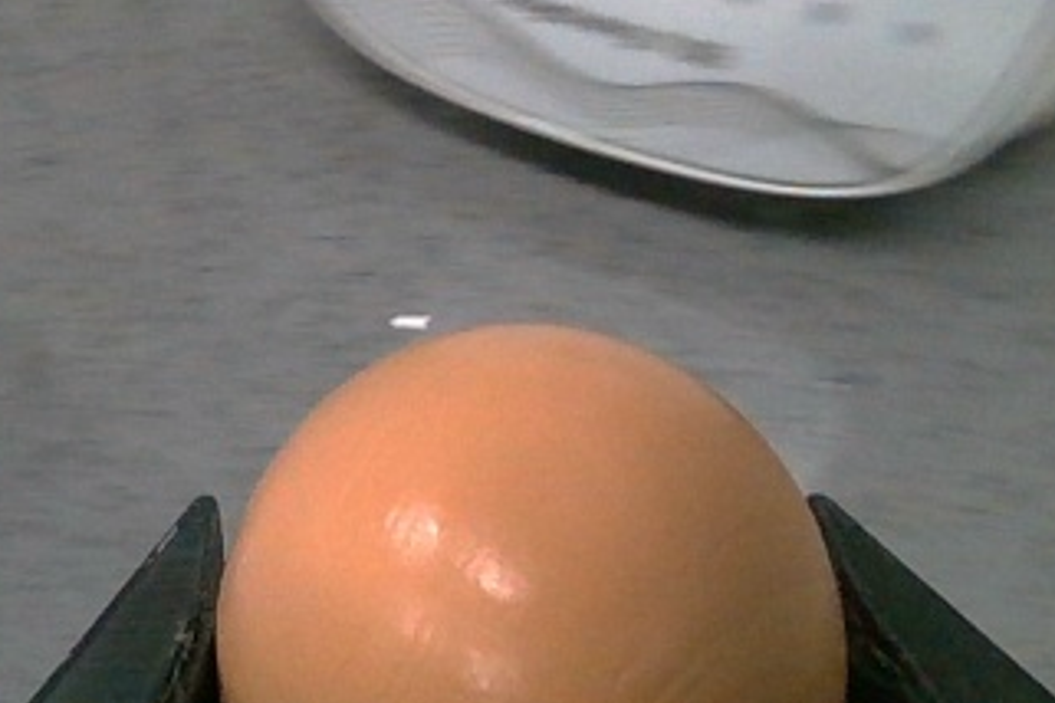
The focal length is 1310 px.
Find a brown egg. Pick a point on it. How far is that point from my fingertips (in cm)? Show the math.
Where the fingertips would meet: pixel (476, 538), depth ≈ 10.0 cm
Brown egg: pixel (537, 638), depth ≈ 7.3 cm
Ahead = object depth - fingertip depth = 7.3 - 10.0 = -2.7 cm
Right of the fingertips ≈ 0.1 cm
Down from the fingertips ≈ 0.0 cm
Distance = √(ahead² + right² + down²) = √((-2.7)² + 0.1² + 0.0²) = 2.7 cm
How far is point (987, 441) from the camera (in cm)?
25.4
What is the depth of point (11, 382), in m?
0.27
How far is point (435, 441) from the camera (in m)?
0.08
